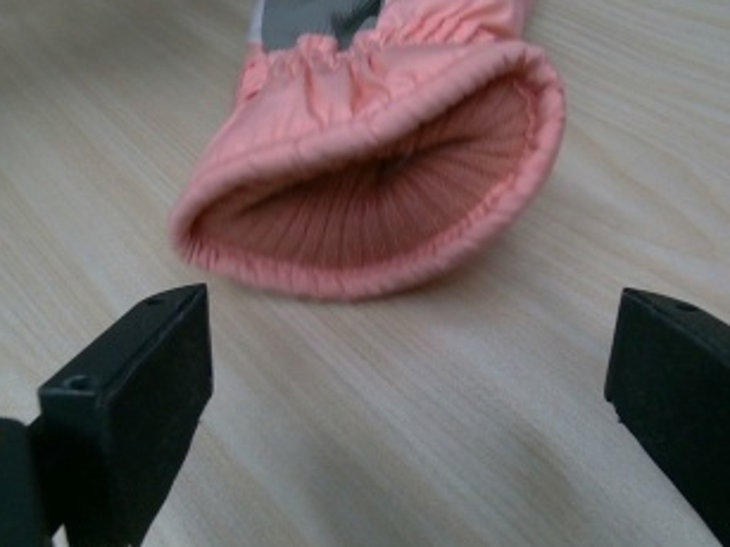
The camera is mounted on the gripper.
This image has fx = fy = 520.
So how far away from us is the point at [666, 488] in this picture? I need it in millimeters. I'd estimate 116 mm.
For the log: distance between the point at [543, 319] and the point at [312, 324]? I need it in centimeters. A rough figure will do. 6 cm or so.
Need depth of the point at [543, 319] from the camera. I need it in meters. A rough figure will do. The depth is 0.14 m.
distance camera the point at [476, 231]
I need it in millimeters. Its depth is about 130 mm.
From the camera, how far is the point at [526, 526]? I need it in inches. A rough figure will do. The point at [526, 526] sits about 4 in away.
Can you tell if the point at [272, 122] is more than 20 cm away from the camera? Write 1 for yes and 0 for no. 0
